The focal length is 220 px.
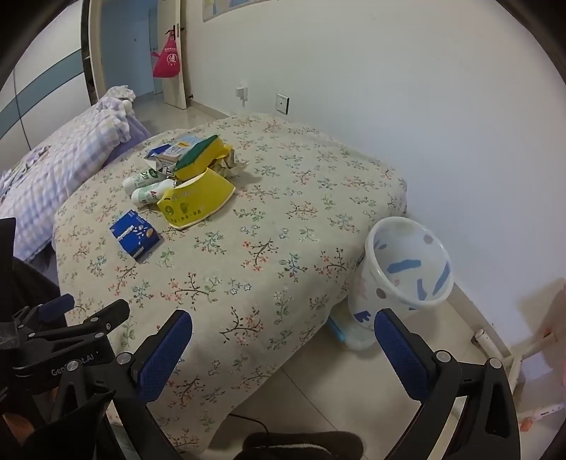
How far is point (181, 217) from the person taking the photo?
314mm

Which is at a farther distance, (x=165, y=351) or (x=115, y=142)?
(x=115, y=142)

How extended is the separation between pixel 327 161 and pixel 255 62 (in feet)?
2.938

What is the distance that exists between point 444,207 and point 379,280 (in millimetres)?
438

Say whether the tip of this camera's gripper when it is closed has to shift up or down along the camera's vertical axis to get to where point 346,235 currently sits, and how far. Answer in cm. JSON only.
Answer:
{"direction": "up", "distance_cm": 5.6}

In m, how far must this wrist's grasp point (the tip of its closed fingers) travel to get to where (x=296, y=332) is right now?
0.207

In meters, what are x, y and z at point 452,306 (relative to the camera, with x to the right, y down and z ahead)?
(0.605, 0.210, 0.592)

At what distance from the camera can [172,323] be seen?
8.9 centimetres

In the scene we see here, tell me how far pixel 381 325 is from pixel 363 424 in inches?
20.43

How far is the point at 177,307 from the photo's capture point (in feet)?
0.803

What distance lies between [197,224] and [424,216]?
65.5cm

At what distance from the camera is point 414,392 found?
61mm

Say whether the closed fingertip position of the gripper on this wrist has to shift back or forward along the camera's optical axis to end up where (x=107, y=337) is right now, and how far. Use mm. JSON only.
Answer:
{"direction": "back", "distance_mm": 25}

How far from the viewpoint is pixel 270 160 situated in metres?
0.465

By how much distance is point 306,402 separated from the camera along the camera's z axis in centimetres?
43.2

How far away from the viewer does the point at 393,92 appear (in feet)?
1.536

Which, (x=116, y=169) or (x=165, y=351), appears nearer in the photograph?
(x=165, y=351)

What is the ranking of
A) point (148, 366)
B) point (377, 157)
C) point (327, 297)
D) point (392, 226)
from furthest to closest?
point (377, 157)
point (392, 226)
point (327, 297)
point (148, 366)

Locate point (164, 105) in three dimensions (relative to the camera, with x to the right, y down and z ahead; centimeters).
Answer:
(-147.9, -176.6, 196.7)

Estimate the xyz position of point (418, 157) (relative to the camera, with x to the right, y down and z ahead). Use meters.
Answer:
(0.402, -0.274, 0.524)

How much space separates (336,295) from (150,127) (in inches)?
85.28

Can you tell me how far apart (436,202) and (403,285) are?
299mm

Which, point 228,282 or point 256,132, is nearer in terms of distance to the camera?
point 228,282

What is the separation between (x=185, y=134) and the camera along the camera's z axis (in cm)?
52.9

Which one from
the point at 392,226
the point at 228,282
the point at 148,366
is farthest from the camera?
the point at 392,226

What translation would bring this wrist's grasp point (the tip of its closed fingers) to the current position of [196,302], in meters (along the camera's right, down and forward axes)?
(-0.111, 0.031, 0.122)

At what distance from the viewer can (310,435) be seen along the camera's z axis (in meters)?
0.375
